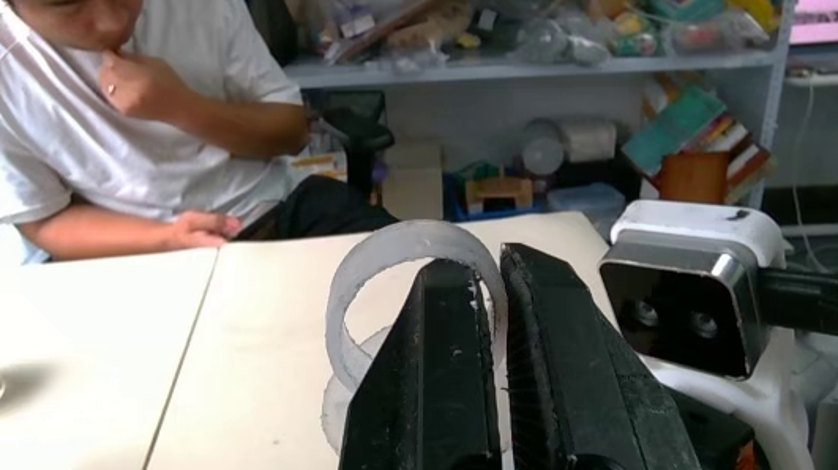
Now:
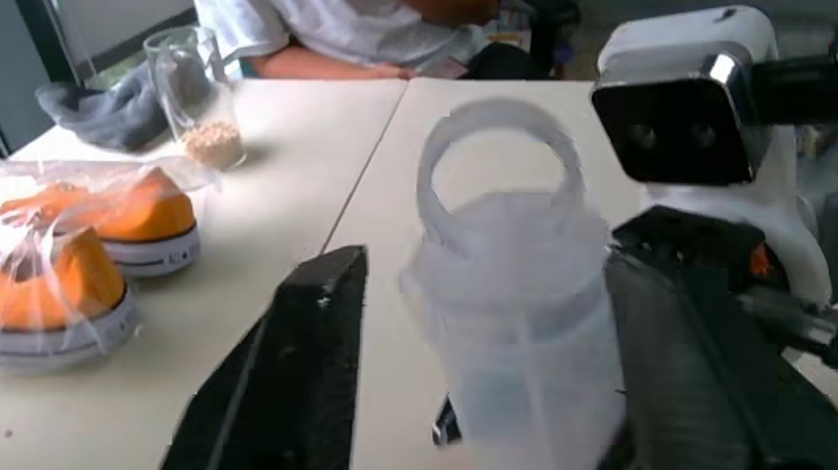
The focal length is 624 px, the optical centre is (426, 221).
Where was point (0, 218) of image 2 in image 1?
out of view
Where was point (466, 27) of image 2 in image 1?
[279, 159]
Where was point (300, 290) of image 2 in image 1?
on the gripper
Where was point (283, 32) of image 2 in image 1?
[62, 191]
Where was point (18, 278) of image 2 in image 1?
out of view
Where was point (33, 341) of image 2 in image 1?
out of view
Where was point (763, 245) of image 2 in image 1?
moved
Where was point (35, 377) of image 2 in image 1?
out of view
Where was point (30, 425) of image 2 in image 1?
out of view
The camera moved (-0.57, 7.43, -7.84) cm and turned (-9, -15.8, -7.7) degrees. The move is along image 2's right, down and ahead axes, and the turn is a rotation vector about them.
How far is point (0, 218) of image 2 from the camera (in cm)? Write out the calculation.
Same point in image 1: out of view, so can't triangulate
Depth by eye ~ 37.5 cm
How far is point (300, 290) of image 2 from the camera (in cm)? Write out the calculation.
Same point in image 1: it moves with the camera, so can't triangulate
Depth by eye ~ 8.1 cm
